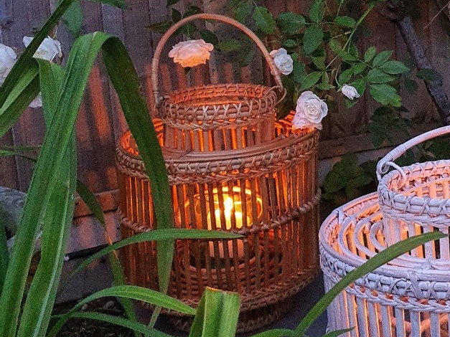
### Checking: how far is the strap-like green leaf at [50, 246] from my camera right now?
1.12m

### Depth estimate for the rattan lantern base at [252, 203], please.
1.74m

### Range to the spot at [288, 225]?
1.79m

### How far is the strap-like green leaf at [50, 246] away from the rattan lantern base at [252, 203]?
0.63m

### What distance separates the spot at [288, 225] from the spot at [204, 174]?
0.17m

### Depth to the spot at [246, 119], please.
1.76m

### Quick one: depth of the spot at [204, 174]?
1.69m

